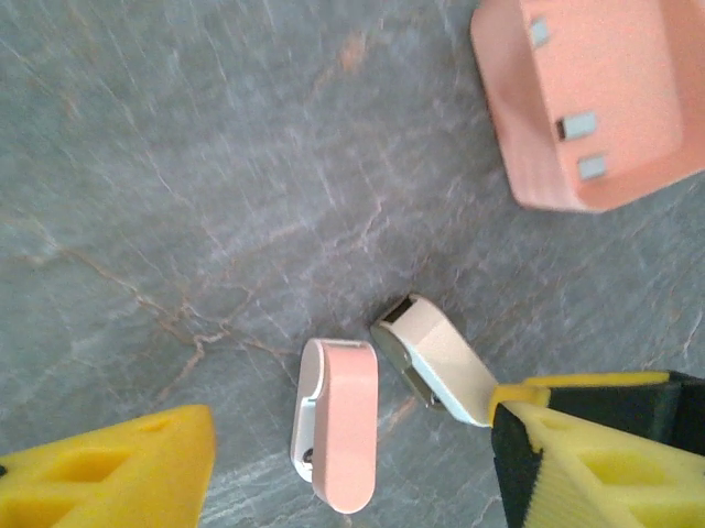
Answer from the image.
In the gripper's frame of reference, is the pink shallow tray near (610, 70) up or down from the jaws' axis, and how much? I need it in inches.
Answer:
2.5 inches up
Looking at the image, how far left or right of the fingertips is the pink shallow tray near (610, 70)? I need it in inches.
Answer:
6.5 inches to the right
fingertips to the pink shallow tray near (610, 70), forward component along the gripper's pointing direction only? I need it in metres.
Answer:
0.237 metres
